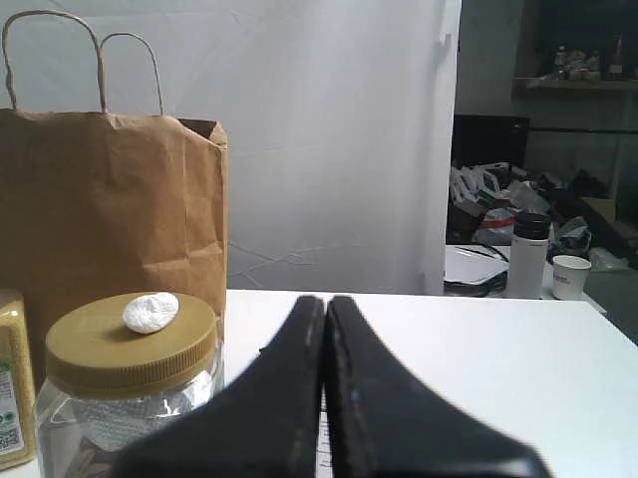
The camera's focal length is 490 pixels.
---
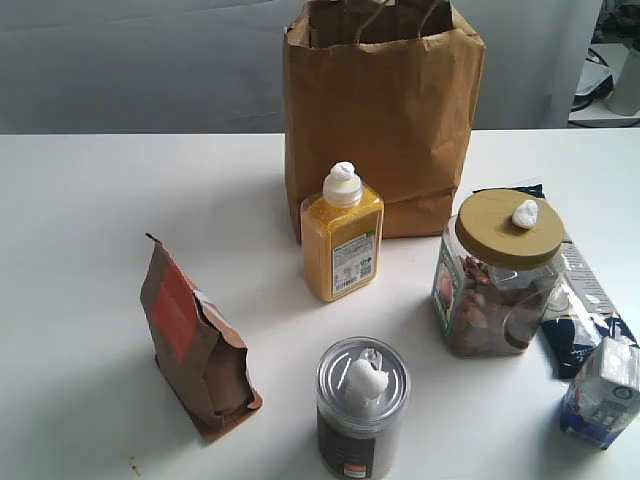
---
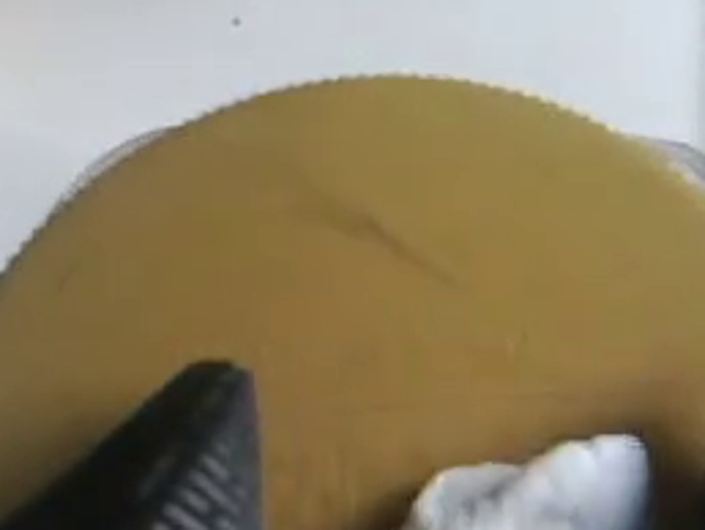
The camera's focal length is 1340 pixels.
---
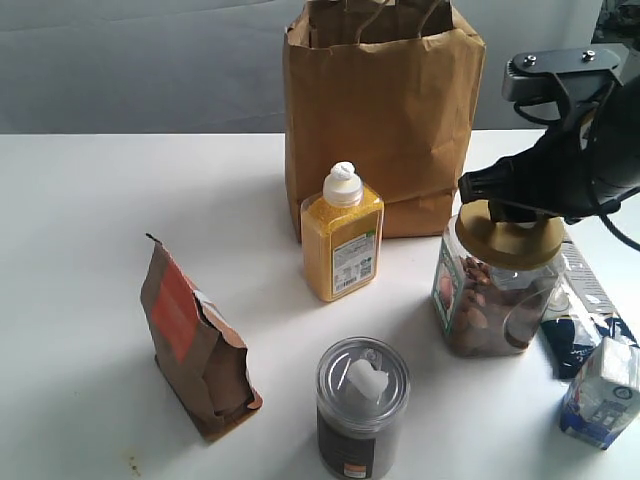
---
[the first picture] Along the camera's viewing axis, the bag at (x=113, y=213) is 42 cm out.
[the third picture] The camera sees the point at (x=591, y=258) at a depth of 13 cm.
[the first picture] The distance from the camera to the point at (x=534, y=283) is 103 cm.
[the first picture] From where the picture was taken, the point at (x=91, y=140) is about 41 cm away.
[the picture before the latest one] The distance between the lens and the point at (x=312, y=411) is 13 cm.
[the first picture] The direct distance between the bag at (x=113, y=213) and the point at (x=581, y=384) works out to 50 cm.
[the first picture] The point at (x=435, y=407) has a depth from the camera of 7 cm.
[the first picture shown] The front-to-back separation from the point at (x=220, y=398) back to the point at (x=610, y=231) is 297 cm.
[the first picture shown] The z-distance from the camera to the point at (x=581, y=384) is 52 cm.
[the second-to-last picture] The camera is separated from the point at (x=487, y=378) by 13 cm.
